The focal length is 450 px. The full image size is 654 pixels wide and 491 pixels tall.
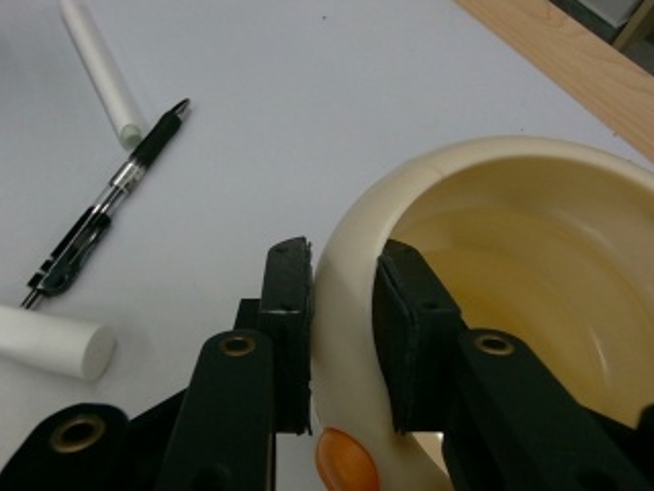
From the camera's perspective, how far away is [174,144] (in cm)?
25.8

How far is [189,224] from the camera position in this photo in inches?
9.21

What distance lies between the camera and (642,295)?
11.2 cm

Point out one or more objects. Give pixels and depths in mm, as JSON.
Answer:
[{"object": "bowl", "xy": [563, 307], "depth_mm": 142}]

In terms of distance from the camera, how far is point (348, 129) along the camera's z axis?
10.70 inches

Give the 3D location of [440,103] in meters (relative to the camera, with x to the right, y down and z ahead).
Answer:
(0.072, -0.091, 0.288)

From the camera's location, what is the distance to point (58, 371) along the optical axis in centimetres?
18.0

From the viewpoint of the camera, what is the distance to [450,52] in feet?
1.02

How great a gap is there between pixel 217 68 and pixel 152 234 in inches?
5.02

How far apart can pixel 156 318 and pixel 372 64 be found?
0.701 ft

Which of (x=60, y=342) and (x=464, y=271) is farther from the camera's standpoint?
(x=60, y=342)

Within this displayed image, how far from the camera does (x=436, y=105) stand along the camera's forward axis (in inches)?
11.27

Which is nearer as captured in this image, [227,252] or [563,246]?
[563,246]

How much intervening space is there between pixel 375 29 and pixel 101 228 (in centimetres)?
22.9

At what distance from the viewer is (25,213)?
23.0 cm

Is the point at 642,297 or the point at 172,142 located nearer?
the point at 642,297

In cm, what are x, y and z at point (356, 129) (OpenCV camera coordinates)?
(1.8, -7.0, 27.2)

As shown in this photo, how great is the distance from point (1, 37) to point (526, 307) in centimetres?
36.2
